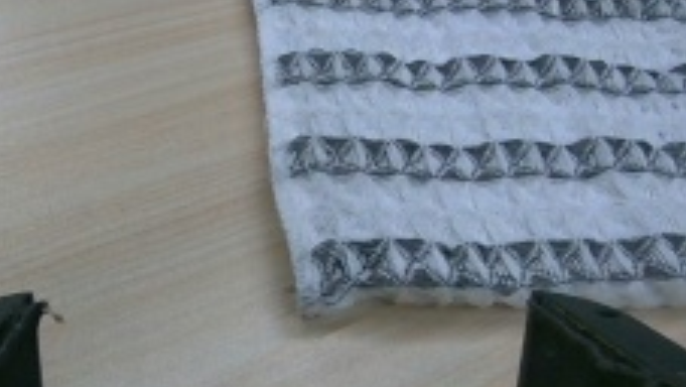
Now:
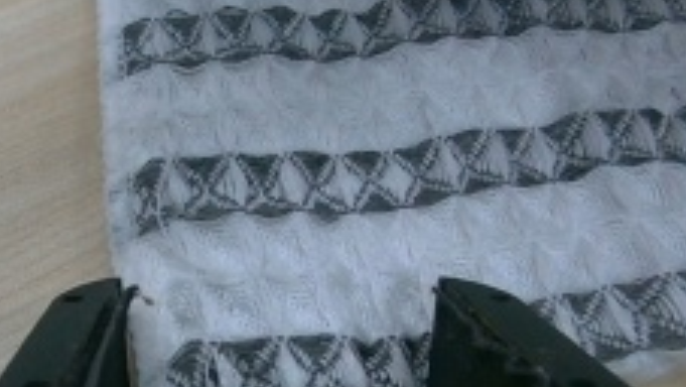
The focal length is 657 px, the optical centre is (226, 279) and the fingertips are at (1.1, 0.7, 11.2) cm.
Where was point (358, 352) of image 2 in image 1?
[442, 251]
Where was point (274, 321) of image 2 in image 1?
[384, 231]
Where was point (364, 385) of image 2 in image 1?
[446, 270]
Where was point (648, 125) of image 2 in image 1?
[641, 151]
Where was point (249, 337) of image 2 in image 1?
[368, 238]
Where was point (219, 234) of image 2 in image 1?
[346, 183]
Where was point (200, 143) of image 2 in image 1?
[334, 129]
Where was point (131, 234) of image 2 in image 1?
[286, 175]
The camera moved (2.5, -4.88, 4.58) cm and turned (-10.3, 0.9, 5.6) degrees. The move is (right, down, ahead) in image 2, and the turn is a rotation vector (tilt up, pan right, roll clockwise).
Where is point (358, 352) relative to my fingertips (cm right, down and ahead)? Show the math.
In image 1: (442, 251)
Lens distortion: small
Corrected for the turn = (442, 251) rotated by (10.3, -0.9, -5.6) degrees = (427, 110)
Parallax in y = 110 - 352 = -242 px
Pixels from centre = 110 - 279 = -169 px
Depth = (focal length * move down - pixels from centre * move ahead) / parallax = (657 * (-4.88) - (-169) * 4.58) / (-242) = (-3206.16 - (-774.02)) / (-242) = -2432.14 / (-242) = 10.1 cm
Right of the camera = (x - centre x) * depth / focal length = (358 - 226) * 10.1 / 657 = 2.0 cm
Down from the camera = (y - centre y) * depth / focal length = (352 - 279) * 10.1 / 657 = 1.1 cm
From the fingertips = (right, down, depth) - fingertips = (2.0, 1.1, 10.1) - (1.1, 0.7, 11.2) = (0.9, 0.4, -1.1) cm
Between the fingers? yes
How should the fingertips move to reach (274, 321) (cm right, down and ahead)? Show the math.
In image 1: (384, 231)
Lens distortion: small
Corrected for the turn = (384, 231) rotated by (10.3, -0.9, -5.6) degrees = (367, 95)
Parallax in y = 95 - 321 = -226 px
Pixels from centre = 95 - 279 = -184 px
Depth = (focal length * move down - pixels from centre * move ahead) / parallax = (657 * (-4.88) - (-184) * 4.58) / (-226) = (-3206.16 - (-842.72)) / (-226) = -2363.44 / (-226) = 10.5 cm
Right of the camera = (x - centre x) * depth / focal length = (274 - 226) * 10.5 / 657 = 0.8 cm
Down from the camera = (y - centre y) * depth / focal length = (321 - 279) * 10.5 / 657 = 0.7 cm
From the fingertips = (right, down, depth) - fingertips = (0.8, 0.7, 10.5) - (1.1, 0.7, 11.2) = (-0.3, 0.0, -0.7) cm
Between the fingers? yes
